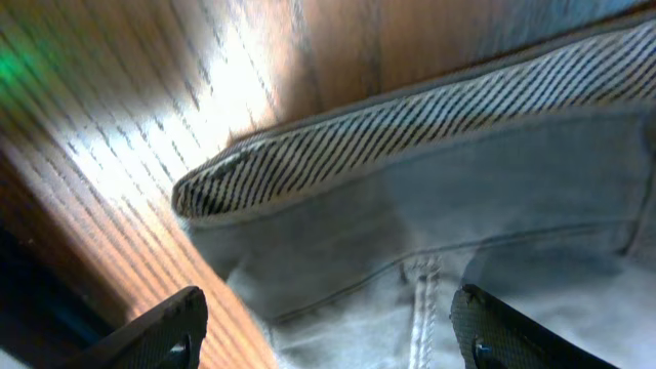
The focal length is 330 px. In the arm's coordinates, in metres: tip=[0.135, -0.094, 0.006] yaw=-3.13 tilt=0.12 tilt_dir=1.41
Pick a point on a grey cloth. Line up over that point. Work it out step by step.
Grey cloth: pixel (504, 205)
Spot straight below the gripper: (326, 303)
Gap right in the picture: about 0.047 m
Gap up in the picture: about 0.027 m
Picture right, in the arm's axes = (cos(yaw), sin(yaw)) = (cos(-3.13), sin(-3.13)) = (-1.000, -0.012)
Picture up, in the arm's axes = (-sin(yaw), cos(yaw)) = (0.012, -1.000)
Move = gap right * picture right + gap up * picture up = 0.047 * (-1.000, -0.012) + 0.027 * (0.012, -1.000) = (-0.047, -0.028) m
New position = tip + move = (0.135, -0.094) + (-0.047, -0.028) = (0.088, -0.122) m
Distance to move = sqrt((-0.047)^2 + (-0.028)^2) = 0.055 m
Already lined up (within 0.02 m)? 0.055 >= 0.02, so no
